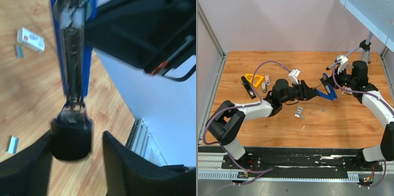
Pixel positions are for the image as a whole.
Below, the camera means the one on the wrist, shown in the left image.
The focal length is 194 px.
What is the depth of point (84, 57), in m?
0.171
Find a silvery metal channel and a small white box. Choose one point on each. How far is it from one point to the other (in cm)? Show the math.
Silvery metal channel: at (73, 58), depth ≈ 11.6 cm
Small white box: at (30, 39), depth ≈ 38.3 cm
Offset across the image ≈ 14.3 cm
Depth offset = 38.3 − 11.6 = 26.7 cm
Distance = √(offset across the image² + depth offset²) = √(14.3² + 26.7²) = 30.3 cm
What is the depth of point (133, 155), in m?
0.094
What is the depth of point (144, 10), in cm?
14.5
